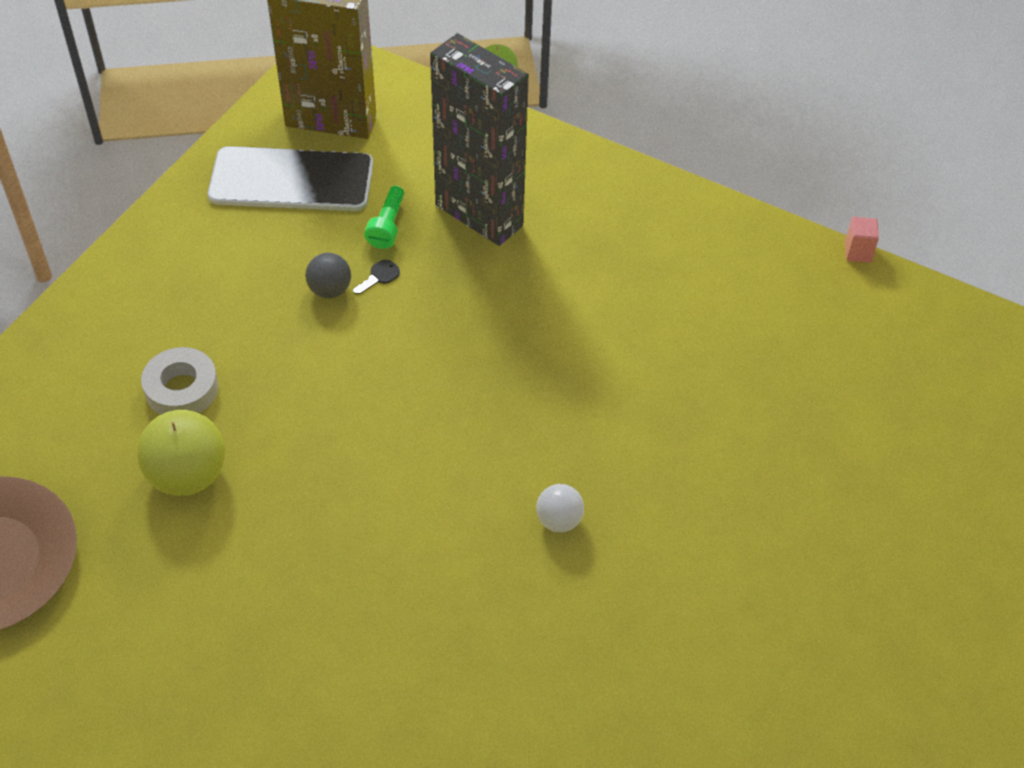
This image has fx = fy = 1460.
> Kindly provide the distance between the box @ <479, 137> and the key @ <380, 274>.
about 0.17 meters
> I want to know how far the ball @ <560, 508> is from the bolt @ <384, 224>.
about 0.36 meters
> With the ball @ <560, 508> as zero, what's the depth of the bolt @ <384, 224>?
about 0.20 meters
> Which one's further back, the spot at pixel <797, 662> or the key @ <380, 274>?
the key @ <380, 274>
